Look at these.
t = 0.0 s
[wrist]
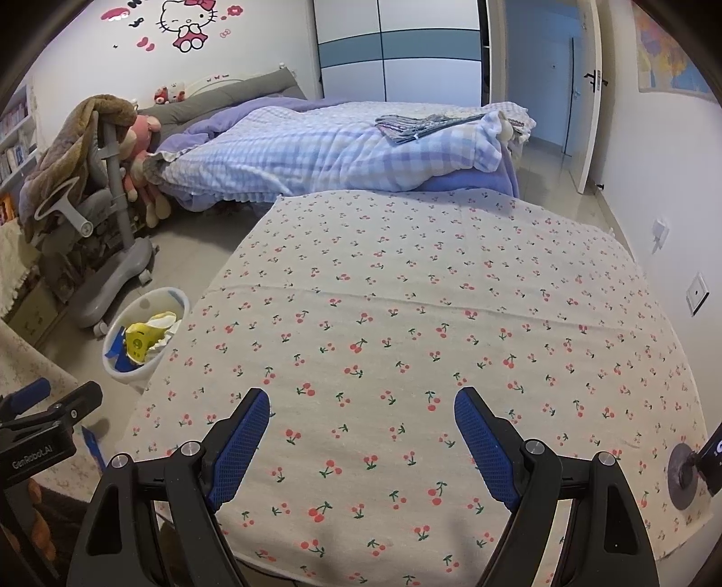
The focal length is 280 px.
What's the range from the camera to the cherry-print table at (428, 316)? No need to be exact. About 289 mm.
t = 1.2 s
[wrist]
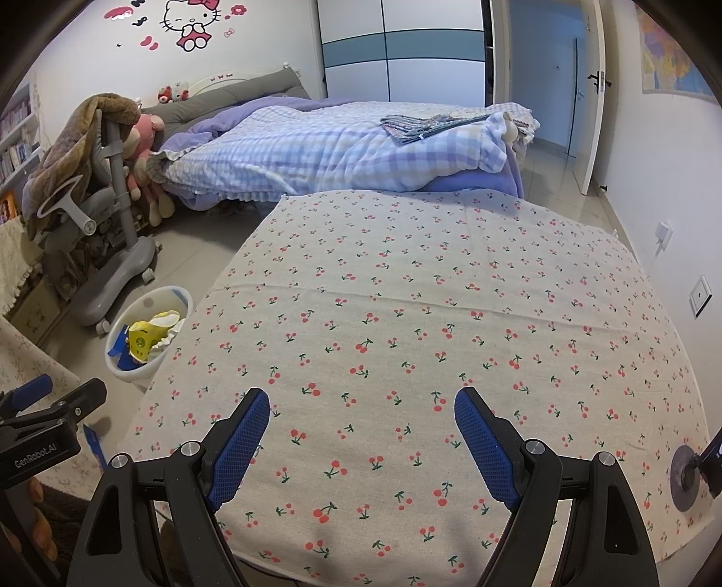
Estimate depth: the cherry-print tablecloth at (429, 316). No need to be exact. 288 mm from the camera.
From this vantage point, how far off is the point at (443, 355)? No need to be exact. Looks like 255 mm.
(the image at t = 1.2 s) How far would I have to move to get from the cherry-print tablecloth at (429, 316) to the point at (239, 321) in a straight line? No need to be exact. Just about 216 mm.
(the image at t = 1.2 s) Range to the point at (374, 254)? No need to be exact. I'd estimate 372 mm.
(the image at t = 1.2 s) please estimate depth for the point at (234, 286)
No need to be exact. Somewhere near 363 mm.
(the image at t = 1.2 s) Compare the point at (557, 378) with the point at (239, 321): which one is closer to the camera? Closer: the point at (557, 378)
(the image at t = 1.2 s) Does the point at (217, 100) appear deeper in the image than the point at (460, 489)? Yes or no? Yes
